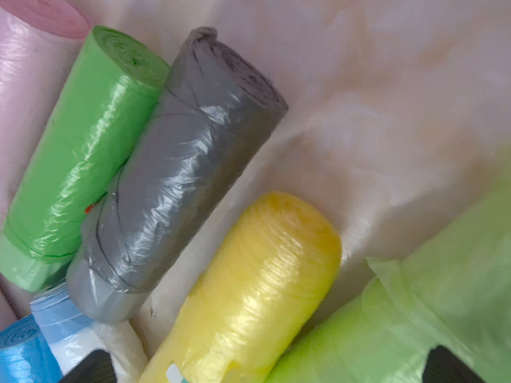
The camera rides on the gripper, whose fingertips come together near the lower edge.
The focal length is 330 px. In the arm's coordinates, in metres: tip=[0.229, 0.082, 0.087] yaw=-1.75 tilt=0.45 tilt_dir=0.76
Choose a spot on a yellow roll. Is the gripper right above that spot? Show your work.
Yellow roll: at (233, 322)
Spot straight below the gripper: (298, 300)
Gap right in the picture ≈ -0.026 m
Gap up in the picture ≈ -0.012 m
Picture right, in the arm's axes = (cos(yaw), sin(yaw)) = (cos(-1.75), sin(-1.75)) = (-0.178, -0.984)
Picture up, in the arm's axes = (-sin(yaw), cos(yaw)) = (0.984, -0.178)
Move = gap right * picture right + gap up * picture up = -0.026 * (-0.178, -0.984) + (-0.012) * (0.984, -0.178) = (-0.007, 0.028) m
Goal = tip + move = (0.229, 0.082) + (-0.007, 0.028) = (0.222, 0.110) m
Length of the move = sqrt((-0.007)^2 + 0.028^2) = 0.029 m
Lined up (within 0.02 m)? 0.029 >= 0.02, so no
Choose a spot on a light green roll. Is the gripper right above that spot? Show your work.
Light green roll: at (460, 322)
Spot straight below the gripper: (298, 300)
Gap right in the picture ≈ 0.054 m
Gap up in the picture ≈ 0.007 m, after correcting for the viewing angle (in raw pixels, the point is below the landing spot)
Picture right, in the arm's axes = (cos(yaw), sin(yaw)) = (cos(-1.75), sin(-1.75)) = (-0.178, -0.984)
Picture up, in the arm's axes = (-sin(yaw), cos(yaw)) = (0.984, -0.178)
Move = gap right * picture right + gap up * picture up = 0.054 * (-0.178, -0.984) + 0.007 * (0.984, -0.178) = (-0.003, -0.054) m
Goal = tip + move = (0.229, 0.082) + (-0.003, -0.054) = (0.226, 0.028) m
Length of the move = sqrt((-0.003)^2 + (-0.054)^2) = 0.054 m
Lined up (within 0.02 m)? 0.054 >= 0.02, so no
